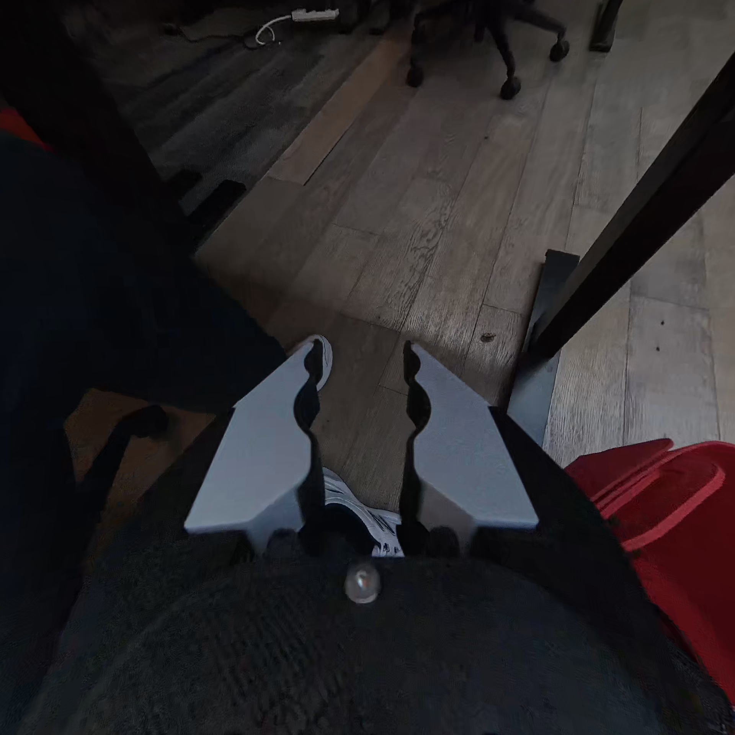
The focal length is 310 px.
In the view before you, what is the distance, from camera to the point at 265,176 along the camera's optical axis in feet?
3.582

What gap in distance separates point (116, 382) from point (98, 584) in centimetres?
32.5

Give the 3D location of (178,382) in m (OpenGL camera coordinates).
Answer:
(-0.224, -0.018, -0.366)

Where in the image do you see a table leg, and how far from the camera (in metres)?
(636, 222), 0.386 metres

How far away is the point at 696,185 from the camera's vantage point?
32.8cm

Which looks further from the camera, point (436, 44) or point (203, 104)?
point (436, 44)

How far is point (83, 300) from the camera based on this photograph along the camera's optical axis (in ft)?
0.805

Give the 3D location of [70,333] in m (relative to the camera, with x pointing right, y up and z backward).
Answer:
(-0.231, 0.027, -0.240)

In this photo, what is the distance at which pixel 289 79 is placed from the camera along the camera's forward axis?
144.5 cm

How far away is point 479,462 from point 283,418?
5.4 centimetres

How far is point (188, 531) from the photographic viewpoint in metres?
0.062

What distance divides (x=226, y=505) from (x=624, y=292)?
1005 mm

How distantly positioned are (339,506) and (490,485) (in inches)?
20.26

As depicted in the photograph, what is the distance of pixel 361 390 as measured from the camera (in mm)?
694

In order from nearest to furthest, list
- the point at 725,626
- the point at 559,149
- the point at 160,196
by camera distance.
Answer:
1. the point at 725,626
2. the point at 160,196
3. the point at 559,149

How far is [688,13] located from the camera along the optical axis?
4.968 ft

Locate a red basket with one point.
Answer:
[676, 517]

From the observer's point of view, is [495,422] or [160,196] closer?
[495,422]

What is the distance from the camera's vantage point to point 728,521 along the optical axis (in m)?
0.321
